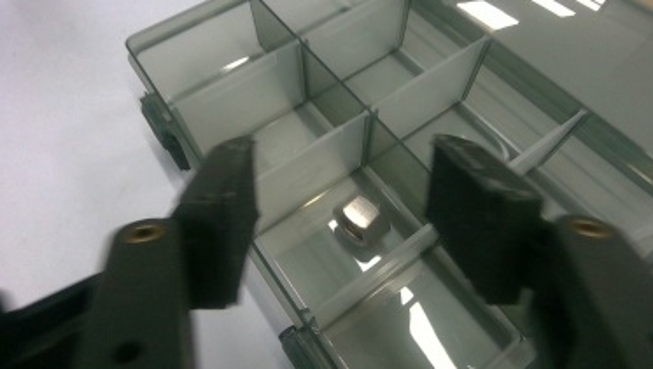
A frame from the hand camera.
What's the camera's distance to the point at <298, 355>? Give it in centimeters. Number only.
12

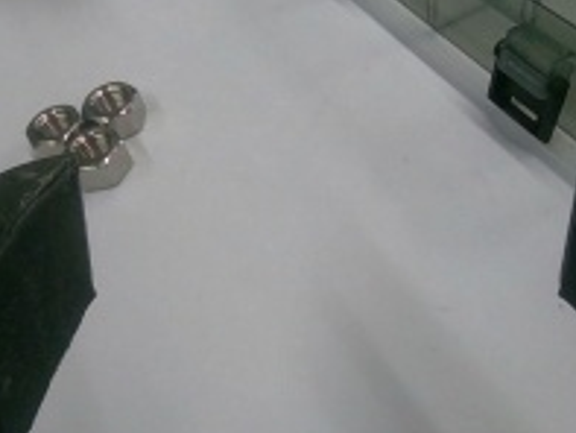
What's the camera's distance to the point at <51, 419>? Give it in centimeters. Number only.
18

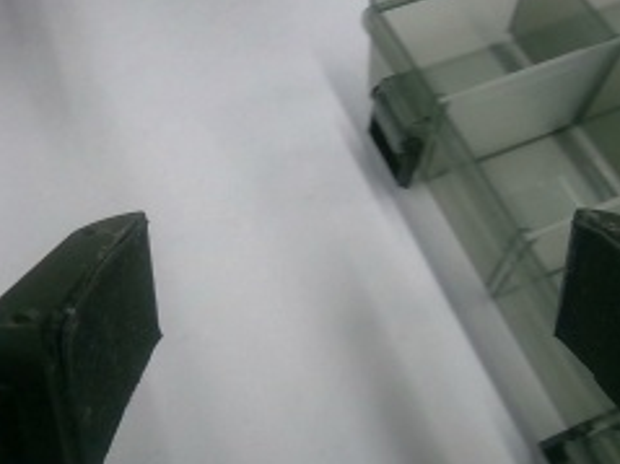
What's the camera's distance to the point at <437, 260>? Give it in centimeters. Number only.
19

